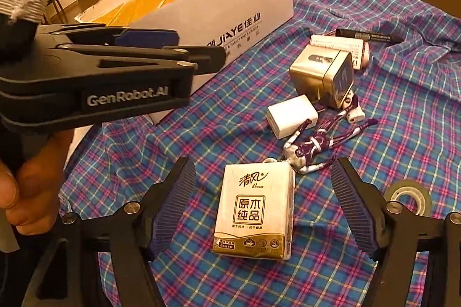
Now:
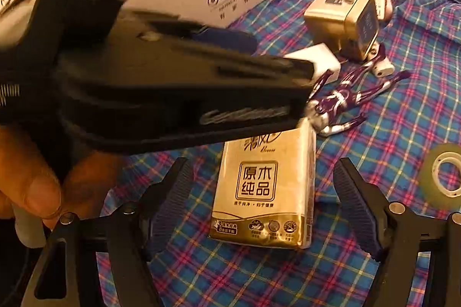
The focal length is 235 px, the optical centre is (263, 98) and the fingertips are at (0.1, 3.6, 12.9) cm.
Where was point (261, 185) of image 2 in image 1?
[252, 213]
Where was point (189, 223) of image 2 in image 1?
[193, 241]
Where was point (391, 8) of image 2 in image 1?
[368, 57]
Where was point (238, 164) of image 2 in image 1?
[234, 197]
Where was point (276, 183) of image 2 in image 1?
[264, 211]
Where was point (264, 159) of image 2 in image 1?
[255, 193]
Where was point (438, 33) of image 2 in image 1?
[408, 80]
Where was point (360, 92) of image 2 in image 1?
[333, 138]
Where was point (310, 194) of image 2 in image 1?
[289, 220]
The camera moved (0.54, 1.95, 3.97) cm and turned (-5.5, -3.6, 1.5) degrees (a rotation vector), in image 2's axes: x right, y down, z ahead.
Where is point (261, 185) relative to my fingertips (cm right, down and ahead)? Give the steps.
In image 1: (252, 213)
Lens distortion: too large to triangulate
Estimated depth ≈ 11.8 cm
Right of the camera ≈ -0.1 cm
Down from the camera ≈ 4.6 cm
Offset = (right, down, depth) - fingertips = (-0.1, 4.6, 11.8) - (0.1, 3.6, 12.9) = (-0.2, 1.0, -1.1) cm
Would closing now pinch that exact spot? yes
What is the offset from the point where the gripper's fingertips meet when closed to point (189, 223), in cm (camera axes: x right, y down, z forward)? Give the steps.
In image 1: (193, 241)
Lens distortion: too large to triangulate
Estimated depth ≈ 13.5 cm
Right of the camera ≈ -4.9 cm
Down from the camera ≈ 8.3 cm
Offset = (right, down, depth) - fingertips = (-4.9, 8.3, 13.5) - (0.1, 3.6, 12.9) = (-5.0, 4.7, 0.6) cm
Would closing now pinch that exact spot? no
